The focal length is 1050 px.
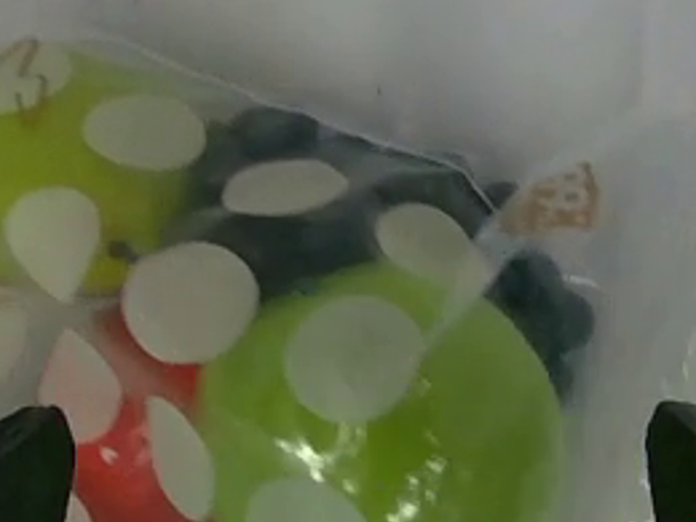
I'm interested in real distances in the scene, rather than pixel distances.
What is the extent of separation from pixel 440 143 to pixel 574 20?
0.05m

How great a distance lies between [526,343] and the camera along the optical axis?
23.3cm

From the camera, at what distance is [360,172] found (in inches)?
9.59

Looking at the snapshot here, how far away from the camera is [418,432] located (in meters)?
0.21

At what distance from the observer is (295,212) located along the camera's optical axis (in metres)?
0.23

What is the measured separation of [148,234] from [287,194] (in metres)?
0.03

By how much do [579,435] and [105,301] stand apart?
0.14m

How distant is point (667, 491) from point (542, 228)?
6.28 inches

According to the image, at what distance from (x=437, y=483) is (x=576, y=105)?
0.13 metres

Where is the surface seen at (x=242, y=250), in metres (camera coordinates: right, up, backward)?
(-0.023, 0.002, -0.227)

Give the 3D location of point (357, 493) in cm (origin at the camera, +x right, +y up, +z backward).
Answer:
(0.2, -4.6, -20.6)

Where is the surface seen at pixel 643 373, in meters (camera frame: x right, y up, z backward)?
(0.082, -0.031, -0.289)

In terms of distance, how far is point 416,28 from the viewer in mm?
306

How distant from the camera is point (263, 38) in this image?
319mm

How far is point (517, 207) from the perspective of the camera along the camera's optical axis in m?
0.30

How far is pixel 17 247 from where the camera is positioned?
25.2 cm

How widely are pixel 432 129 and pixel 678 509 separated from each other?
184mm

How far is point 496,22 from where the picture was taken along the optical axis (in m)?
0.30
